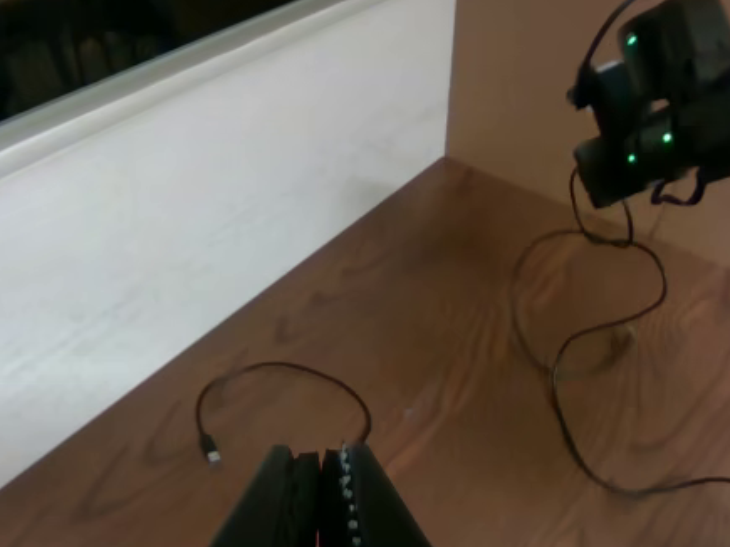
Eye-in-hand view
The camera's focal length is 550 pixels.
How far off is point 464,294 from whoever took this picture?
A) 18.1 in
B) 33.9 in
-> B) 33.9 in
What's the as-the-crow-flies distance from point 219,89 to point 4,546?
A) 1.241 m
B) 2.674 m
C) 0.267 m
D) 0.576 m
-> D) 0.576 m
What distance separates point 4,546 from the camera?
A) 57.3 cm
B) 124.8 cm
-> A) 57.3 cm
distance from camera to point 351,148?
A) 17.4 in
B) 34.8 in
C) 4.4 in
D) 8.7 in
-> B) 34.8 in
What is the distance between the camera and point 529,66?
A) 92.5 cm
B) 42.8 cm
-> A) 92.5 cm
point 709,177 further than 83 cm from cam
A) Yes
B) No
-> B) No
